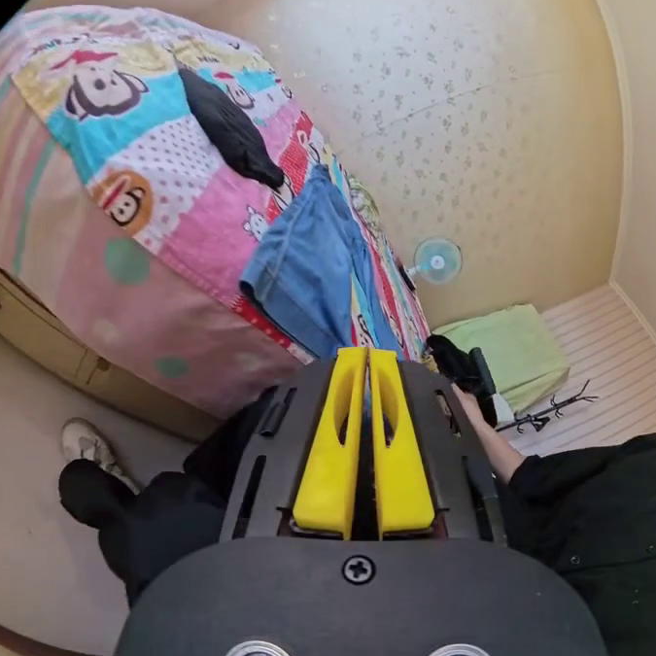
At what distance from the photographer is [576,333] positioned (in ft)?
8.157

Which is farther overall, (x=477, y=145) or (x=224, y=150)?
(x=477, y=145)

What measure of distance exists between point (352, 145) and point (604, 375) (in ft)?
11.442

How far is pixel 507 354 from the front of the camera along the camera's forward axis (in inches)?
100.98

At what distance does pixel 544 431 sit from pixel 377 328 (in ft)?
8.857

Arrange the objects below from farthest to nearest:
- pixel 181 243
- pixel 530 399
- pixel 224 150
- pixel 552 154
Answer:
pixel 530 399, pixel 552 154, pixel 224 150, pixel 181 243

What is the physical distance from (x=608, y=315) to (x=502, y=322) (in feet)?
5.199

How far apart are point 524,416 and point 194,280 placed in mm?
3206

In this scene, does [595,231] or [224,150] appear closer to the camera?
[224,150]

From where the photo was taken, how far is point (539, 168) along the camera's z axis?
5.577 ft

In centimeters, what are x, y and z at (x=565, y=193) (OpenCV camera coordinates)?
(215.9, -136.8, 179.4)

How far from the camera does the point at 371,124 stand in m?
1.688

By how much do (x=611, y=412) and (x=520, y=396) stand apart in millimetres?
1142

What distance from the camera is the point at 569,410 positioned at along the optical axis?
82.54 inches

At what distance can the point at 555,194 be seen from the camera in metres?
1.832

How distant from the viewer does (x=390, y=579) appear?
0.131 ft

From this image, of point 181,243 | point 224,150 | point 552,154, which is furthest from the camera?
point 552,154

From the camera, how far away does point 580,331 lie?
2.462m

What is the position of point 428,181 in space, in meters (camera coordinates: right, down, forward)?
(0.765, -1.213, 1.966)

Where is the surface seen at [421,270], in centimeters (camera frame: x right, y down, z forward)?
(79.6, -51.1, 226.8)

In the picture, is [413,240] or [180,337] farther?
[413,240]

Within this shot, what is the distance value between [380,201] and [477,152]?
90.6 cm

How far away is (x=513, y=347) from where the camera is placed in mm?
2577
